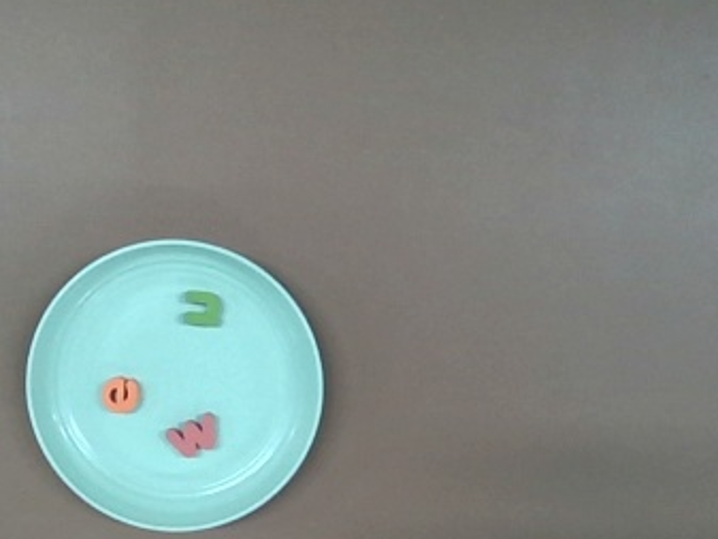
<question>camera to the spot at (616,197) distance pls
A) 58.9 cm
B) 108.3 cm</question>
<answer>A) 58.9 cm</answer>
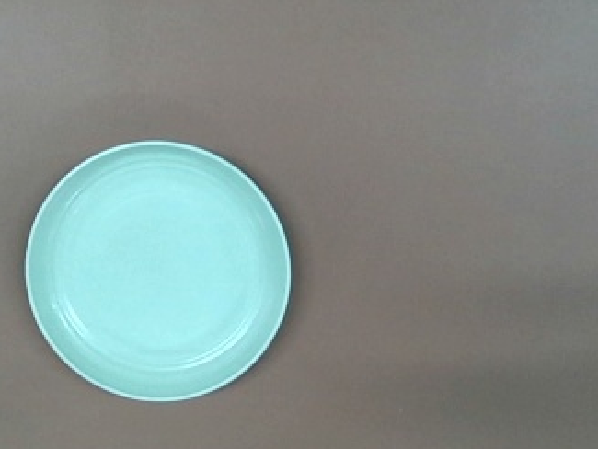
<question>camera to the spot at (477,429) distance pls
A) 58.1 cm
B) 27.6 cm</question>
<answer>A) 58.1 cm</answer>
